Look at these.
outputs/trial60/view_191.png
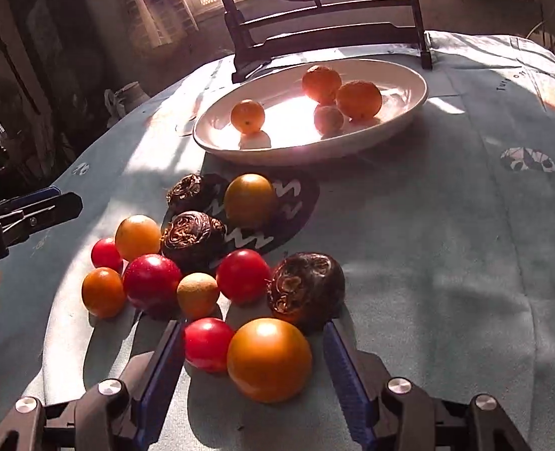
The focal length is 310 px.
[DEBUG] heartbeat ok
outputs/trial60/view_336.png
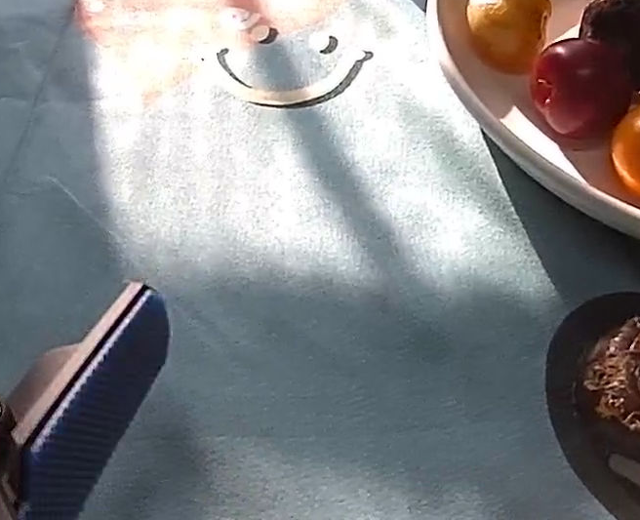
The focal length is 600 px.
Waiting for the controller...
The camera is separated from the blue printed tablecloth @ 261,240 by 21.1 centimetres.
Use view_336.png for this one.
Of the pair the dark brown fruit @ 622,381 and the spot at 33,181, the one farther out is the spot at 33,181.
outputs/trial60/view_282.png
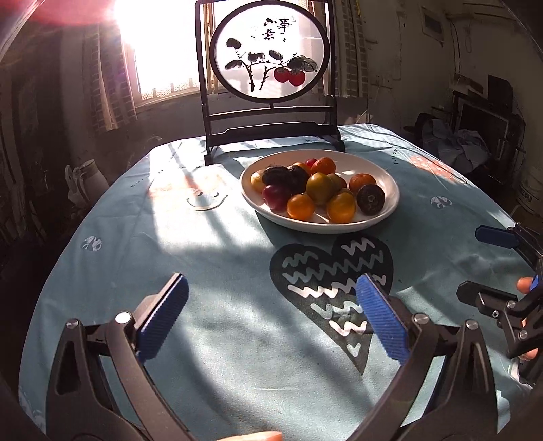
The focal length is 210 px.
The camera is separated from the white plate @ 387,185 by 31.3 centimetres.
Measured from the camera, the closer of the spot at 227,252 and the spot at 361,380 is the spot at 361,380.
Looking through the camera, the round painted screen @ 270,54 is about 41.2 centimetres away.
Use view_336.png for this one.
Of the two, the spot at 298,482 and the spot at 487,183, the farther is the spot at 487,183.
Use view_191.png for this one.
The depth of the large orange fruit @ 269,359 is 11.7 centimetres.
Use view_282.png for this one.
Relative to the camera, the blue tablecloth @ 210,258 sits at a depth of 23.9 centimetres.
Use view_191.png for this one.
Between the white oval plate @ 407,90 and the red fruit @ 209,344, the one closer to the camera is the red fruit.
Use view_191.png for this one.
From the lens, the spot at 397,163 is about 23.4 centimetres away.
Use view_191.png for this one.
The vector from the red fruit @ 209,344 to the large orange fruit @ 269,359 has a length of 3.9 centimetres.
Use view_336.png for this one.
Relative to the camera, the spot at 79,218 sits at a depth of 21.9 centimetres.
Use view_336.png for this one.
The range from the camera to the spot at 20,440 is 7.6 centimetres.
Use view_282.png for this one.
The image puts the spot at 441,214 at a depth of 26.6 centimetres.
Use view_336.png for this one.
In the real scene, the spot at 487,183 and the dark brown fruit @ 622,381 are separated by 9.5 centimetres, point to point.
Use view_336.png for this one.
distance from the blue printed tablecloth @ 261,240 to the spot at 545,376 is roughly 10.5 centimetres
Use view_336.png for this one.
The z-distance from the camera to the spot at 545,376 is 17.3 centimetres.
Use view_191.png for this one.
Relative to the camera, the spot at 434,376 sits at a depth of 11.1 centimetres.
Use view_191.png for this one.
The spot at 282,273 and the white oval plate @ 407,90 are 26.4 centimetres apart.
